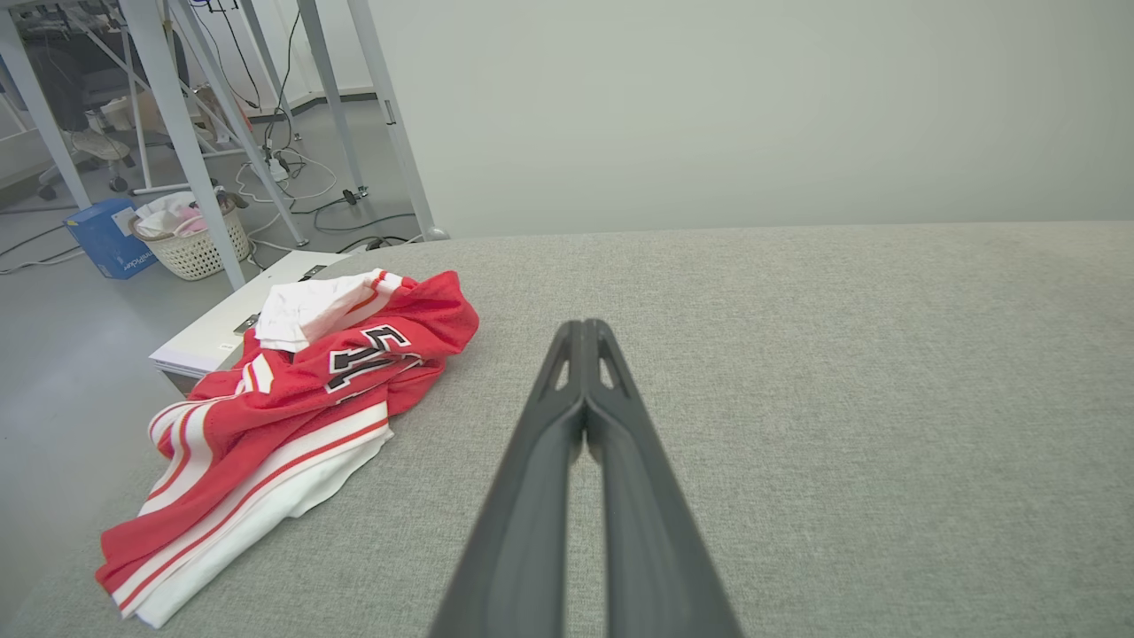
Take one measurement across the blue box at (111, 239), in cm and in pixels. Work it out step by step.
Actual span ≈ 22.0 cm
Endpoints: (93, 204), (130, 276)
Apparent span = sqrt((130 - 93)^2 + (276 - 204)^2) = 81 px
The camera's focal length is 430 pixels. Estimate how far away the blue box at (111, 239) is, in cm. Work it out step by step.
Depth = focal length * actual span / apparent span = 430 * 22.0 / 81 = 116.8 cm
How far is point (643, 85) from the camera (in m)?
0.564
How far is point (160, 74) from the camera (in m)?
0.763
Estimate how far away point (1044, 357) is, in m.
0.264
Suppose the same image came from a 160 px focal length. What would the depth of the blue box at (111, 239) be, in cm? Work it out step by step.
Depth = focal length * actual span / apparent span = 160 * 22.0 / 81 = 43.5 cm
